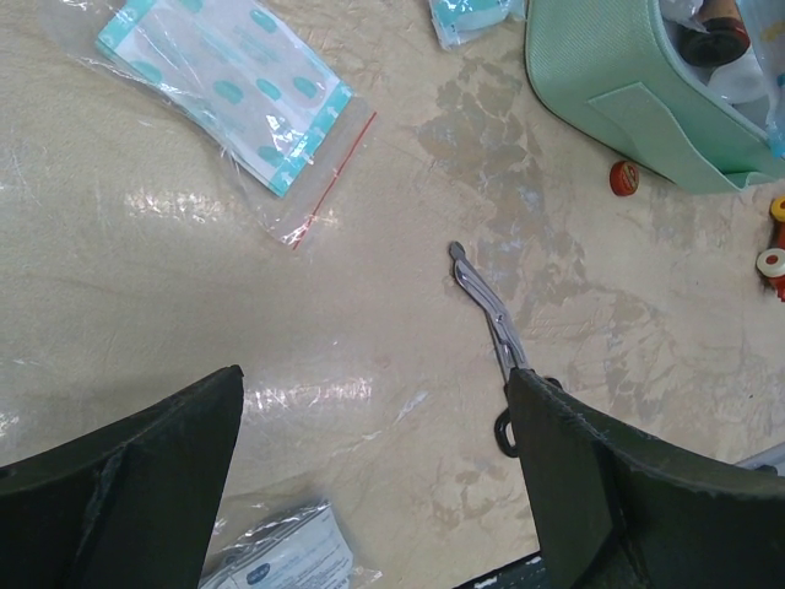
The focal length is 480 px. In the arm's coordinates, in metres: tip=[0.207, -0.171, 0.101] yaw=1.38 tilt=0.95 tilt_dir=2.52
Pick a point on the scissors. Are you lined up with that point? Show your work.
Scissors: pixel (508, 346)
Spot straight below the gripper: (282, 348)
Offset right in the image ≈ 0.144 m
Offset up in the image ≈ -0.006 m
Image right, in the arm's axes = (cos(yaw), sin(yaw)) = (cos(1.38), sin(1.38)) = (0.190, 0.982)
Image up, in the arm's axes = (-sin(yaw), cos(yaw)) = (-0.982, 0.190)
Move = offset right × image right + offset up × image up = 0.144 × (0.190, 0.982) + (-0.006) × (-0.982, 0.190) = (0.033, 0.140) m
Target = tip + move = (0.207, -0.171) + (0.033, 0.140) = (0.240, -0.031) m
Length of the move = √(0.033² + 0.140²) = 0.144 m
Lined up (within 0.02 m)? 0.144 ≥ 0.02, so no
